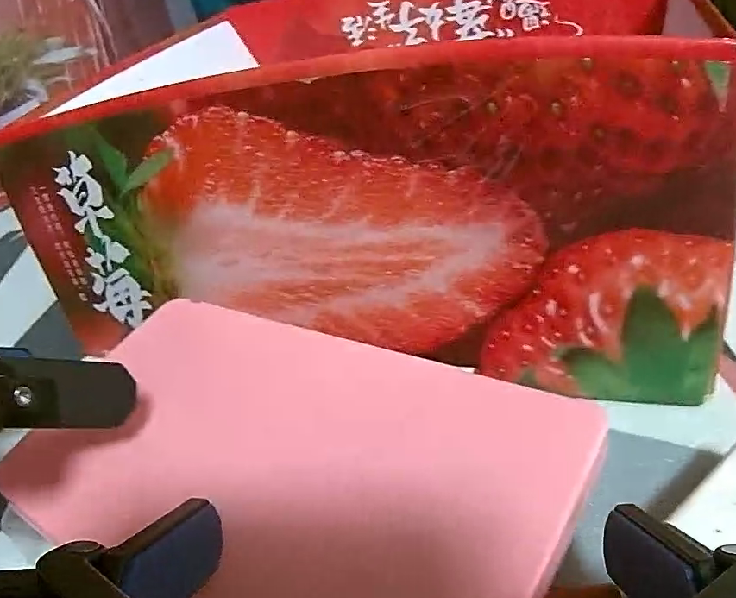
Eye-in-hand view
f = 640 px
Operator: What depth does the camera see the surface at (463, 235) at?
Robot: 20.1 cm
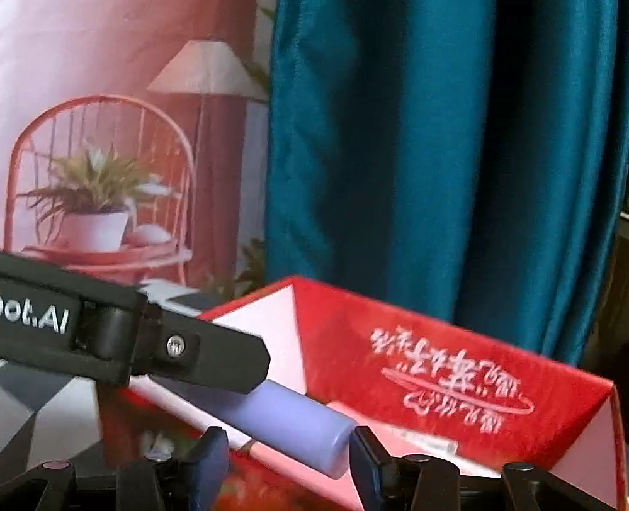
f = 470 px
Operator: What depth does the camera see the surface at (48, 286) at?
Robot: 7.2 cm
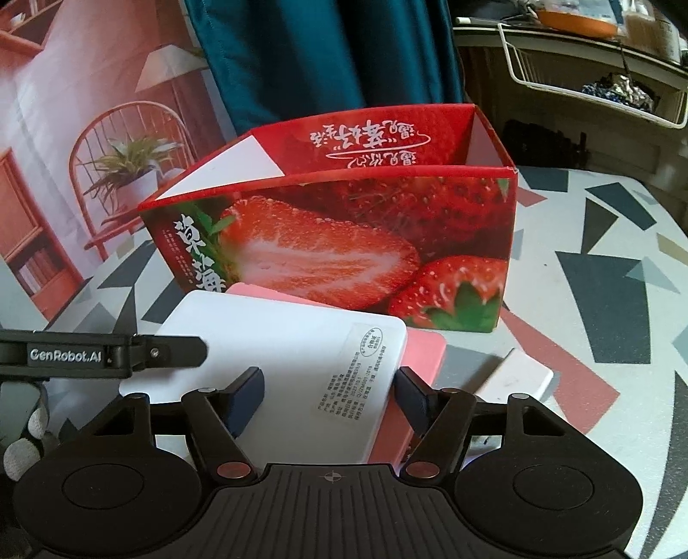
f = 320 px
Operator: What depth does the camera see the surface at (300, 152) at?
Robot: 39.7 cm
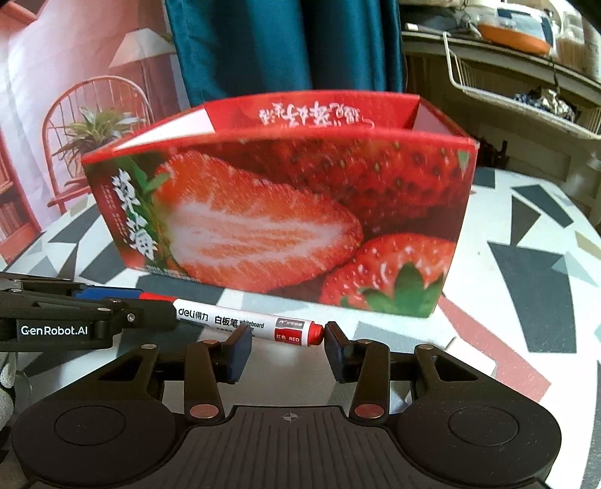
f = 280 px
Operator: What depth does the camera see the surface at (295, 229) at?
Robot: 17.1 cm
